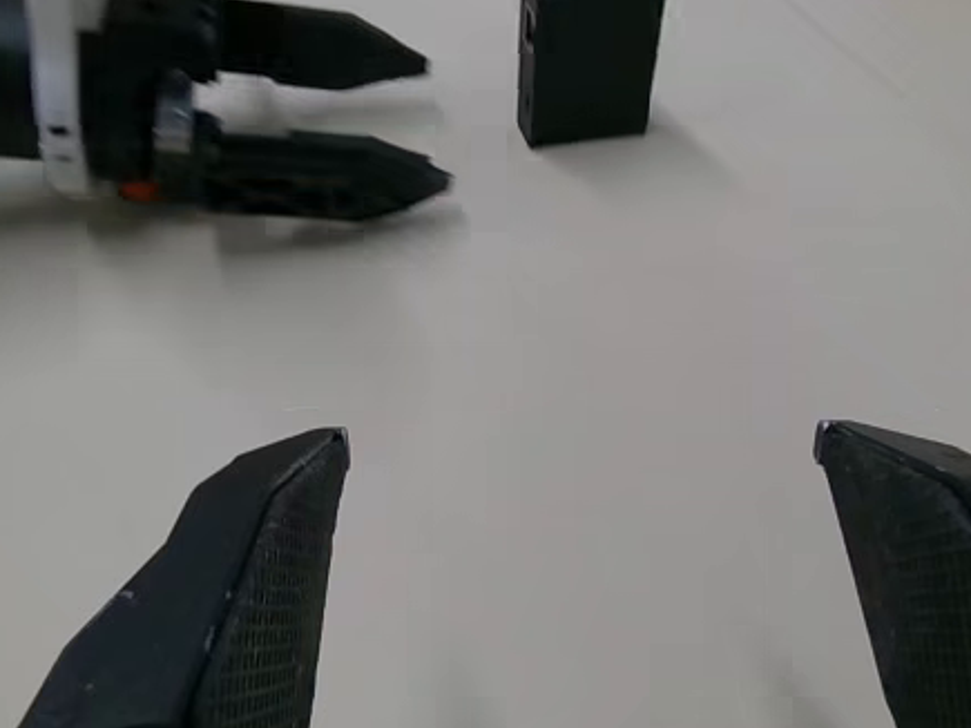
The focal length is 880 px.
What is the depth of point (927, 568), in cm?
7.8
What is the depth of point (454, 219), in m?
0.280
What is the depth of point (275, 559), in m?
0.075
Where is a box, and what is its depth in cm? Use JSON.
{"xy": [590, 52], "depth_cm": 28.8}
